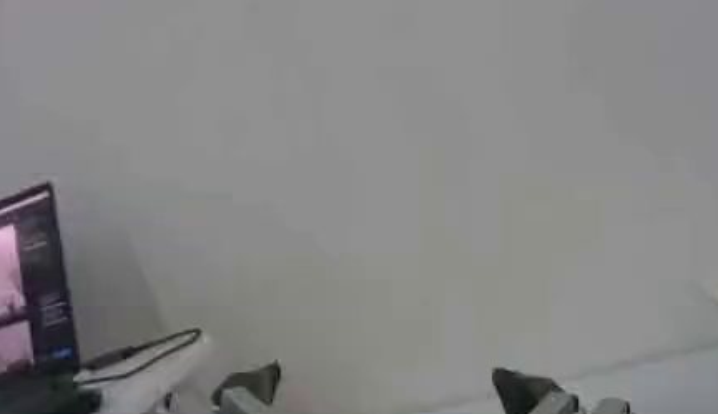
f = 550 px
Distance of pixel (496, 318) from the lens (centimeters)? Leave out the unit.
71.1
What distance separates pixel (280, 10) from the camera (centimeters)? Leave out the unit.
71.8
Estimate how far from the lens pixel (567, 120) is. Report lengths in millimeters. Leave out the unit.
655
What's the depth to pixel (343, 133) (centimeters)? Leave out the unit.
72.2
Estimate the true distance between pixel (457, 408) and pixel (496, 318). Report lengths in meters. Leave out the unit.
0.133
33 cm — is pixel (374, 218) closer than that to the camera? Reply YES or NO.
NO
